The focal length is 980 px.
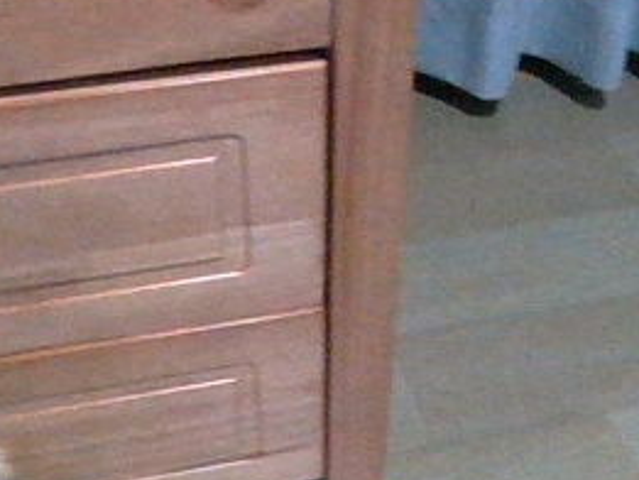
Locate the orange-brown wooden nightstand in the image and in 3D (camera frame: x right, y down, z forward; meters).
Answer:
(375, 121), at (0.026, -0.055, 0.451)

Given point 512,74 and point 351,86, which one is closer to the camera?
point 351,86

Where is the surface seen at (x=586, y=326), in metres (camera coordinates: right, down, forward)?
(0.236, 0.077, 0.871)

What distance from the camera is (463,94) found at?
1.165m

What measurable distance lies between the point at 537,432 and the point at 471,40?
49.2cm

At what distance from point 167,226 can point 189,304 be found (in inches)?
2.03

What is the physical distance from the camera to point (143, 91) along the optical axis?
41.4 cm

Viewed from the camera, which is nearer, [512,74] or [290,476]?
[290,476]

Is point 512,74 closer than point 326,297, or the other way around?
point 326,297

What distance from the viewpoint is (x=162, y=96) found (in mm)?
418

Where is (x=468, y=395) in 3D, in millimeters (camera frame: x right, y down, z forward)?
(122, 128, 809)

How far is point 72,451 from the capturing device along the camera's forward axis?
539 mm

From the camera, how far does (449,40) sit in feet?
3.665

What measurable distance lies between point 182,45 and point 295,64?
5.1cm

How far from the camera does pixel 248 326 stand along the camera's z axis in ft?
1.681

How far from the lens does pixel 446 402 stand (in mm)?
801

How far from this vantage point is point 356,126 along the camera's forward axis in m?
0.450

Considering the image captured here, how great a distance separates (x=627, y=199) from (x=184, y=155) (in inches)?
27.12
